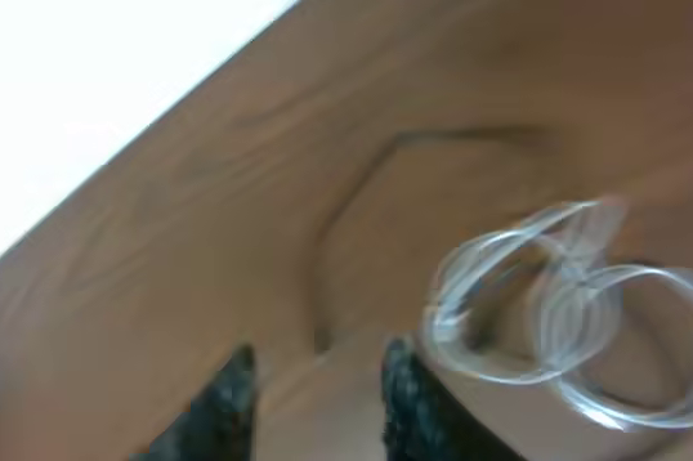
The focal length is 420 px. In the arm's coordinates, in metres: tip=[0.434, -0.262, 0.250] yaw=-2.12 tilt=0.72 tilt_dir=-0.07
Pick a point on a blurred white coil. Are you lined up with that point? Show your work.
Blurred white coil: pixel (559, 321)
Where the gripper would land if it went straight down: (434, 335)
Offset right in the image ≈ 0.087 m
Offset up in the image ≈ 0.011 m
Image right, in the arm's axes = (cos(yaw), sin(yaw)) = (cos(-2.12), sin(-2.12)) = (-0.522, -0.853)
Image up, in the arm's axes = (-sin(yaw), cos(yaw)) = (0.853, -0.522)
Move = offset right · image right + offset up · image up = 0.087 · (-0.522, -0.853) + 0.011 · (0.853, -0.522) = (-0.036, -0.080) m
Target = tip + move = (0.434, -0.262) + (-0.036, -0.080) = (0.398, -0.342) m
Length of the move = √((-0.036)² + (-0.080)²) = 0.088 m
Lined up (within 0.02 m)? 0.088 ≥ 0.02, so no
